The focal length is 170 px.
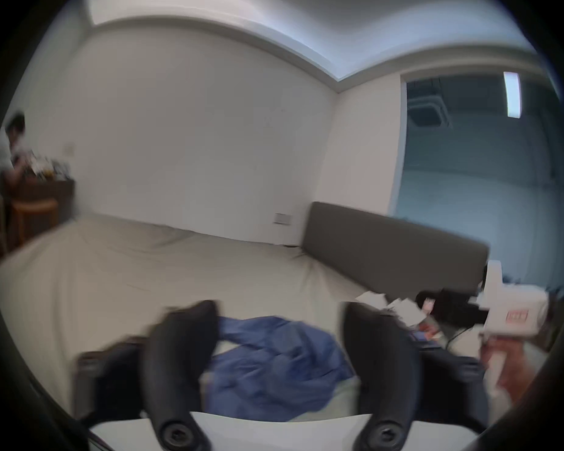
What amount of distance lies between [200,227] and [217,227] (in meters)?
0.142

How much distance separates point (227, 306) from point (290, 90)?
6.042 feet

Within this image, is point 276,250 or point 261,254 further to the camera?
point 276,250

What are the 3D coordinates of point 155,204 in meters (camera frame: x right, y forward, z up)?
(-1.000, 1.126, 0.166)

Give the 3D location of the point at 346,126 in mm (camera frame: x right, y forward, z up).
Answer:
(628, 1442, 969)

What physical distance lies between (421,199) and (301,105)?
360.9 centimetres

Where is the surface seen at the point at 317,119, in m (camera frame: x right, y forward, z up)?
(0.368, 1.566, 1.106)

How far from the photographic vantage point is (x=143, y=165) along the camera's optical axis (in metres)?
1.016

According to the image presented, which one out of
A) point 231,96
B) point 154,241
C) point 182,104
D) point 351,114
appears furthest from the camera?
point 351,114

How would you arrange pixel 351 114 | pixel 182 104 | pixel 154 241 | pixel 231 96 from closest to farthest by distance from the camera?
pixel 154 241 → pixel 182 104 → pixel 231 96 → pixel 351 114

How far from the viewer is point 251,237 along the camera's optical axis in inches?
60.64

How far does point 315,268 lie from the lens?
1.233m

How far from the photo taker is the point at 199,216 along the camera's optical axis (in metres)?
1.305

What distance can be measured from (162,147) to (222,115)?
0.546 m

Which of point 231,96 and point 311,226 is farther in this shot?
point 311,226

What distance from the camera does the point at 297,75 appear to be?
1.360 meters

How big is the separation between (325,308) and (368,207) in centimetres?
81.2

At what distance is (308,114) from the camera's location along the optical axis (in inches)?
59.67

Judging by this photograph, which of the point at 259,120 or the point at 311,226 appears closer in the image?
the point at 259,120

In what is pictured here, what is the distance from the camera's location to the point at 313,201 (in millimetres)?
1740

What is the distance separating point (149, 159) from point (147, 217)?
45.8 centimetres

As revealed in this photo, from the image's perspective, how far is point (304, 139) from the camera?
1.557 meters

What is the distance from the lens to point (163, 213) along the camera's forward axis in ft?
3.848
